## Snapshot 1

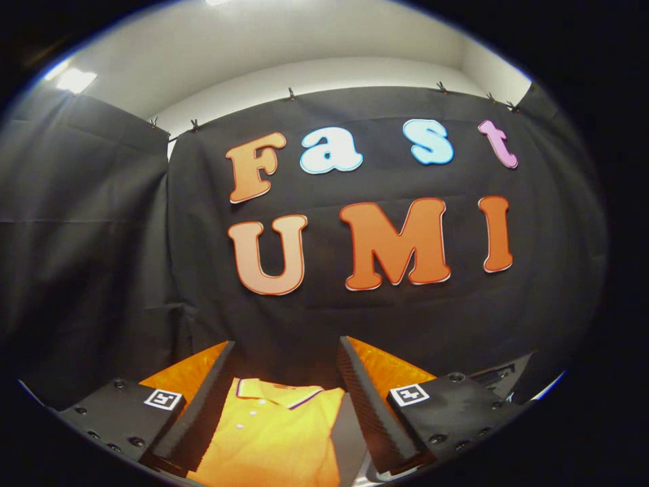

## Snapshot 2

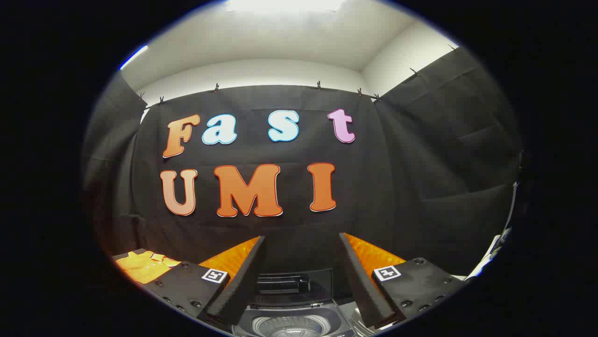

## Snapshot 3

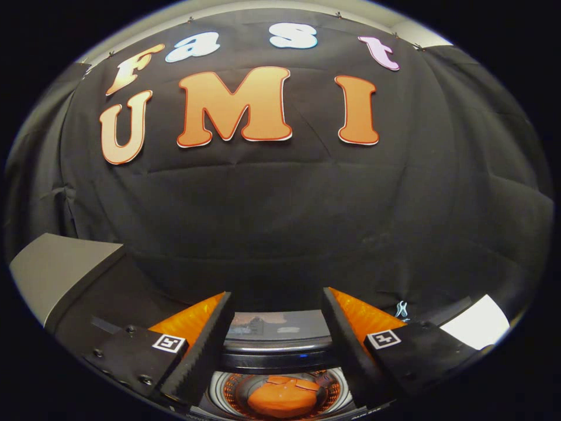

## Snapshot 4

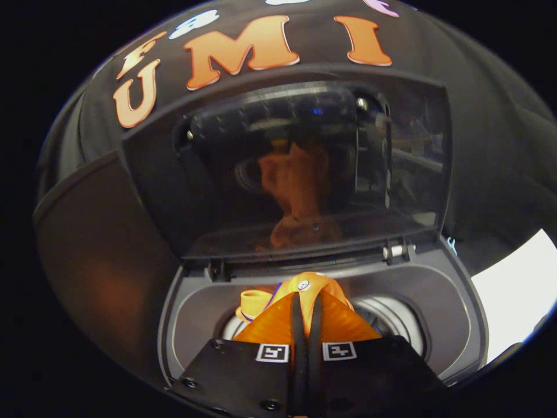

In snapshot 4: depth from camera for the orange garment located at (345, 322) roughly 0.084 meters
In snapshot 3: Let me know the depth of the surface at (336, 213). roughly 0.659 meters
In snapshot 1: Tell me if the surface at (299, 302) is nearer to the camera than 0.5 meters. nope
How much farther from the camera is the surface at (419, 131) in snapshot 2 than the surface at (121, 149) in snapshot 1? 0.263 meters
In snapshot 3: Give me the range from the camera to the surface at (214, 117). roughly 0.510 meters
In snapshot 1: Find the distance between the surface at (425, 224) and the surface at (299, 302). roughly 0.550 meters
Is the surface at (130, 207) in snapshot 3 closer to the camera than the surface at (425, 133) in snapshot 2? yep
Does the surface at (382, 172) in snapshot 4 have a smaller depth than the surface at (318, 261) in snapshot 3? yep
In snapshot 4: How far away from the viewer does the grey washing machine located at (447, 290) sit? roughly 0.129 meters
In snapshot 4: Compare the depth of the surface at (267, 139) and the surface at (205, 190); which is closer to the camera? the surface at (267, 139)
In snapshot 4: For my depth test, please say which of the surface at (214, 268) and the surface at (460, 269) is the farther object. the surface at (214, 268)
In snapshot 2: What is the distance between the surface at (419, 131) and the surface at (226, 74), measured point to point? roughly 2.005 meters
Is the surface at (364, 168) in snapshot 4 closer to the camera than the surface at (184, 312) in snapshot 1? yep
